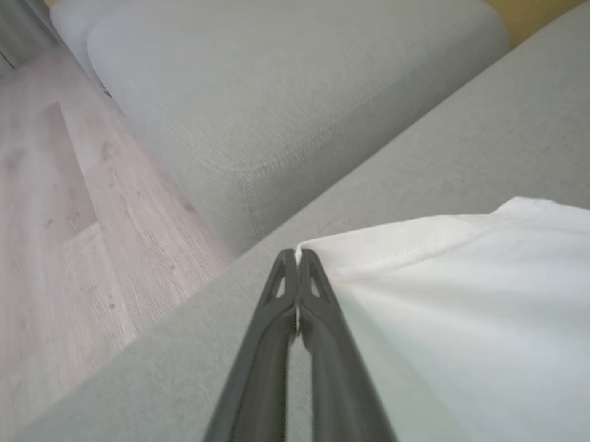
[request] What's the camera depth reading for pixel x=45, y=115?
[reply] 1522 mm
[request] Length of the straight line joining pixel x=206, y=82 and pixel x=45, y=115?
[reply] 1604 mm
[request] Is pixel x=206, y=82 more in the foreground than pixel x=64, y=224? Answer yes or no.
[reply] yes
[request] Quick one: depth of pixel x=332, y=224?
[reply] 230 mm
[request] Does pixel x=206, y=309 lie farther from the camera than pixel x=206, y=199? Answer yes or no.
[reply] no
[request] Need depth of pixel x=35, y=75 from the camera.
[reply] 2029 mm
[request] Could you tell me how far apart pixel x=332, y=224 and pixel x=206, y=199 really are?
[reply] 231 mm
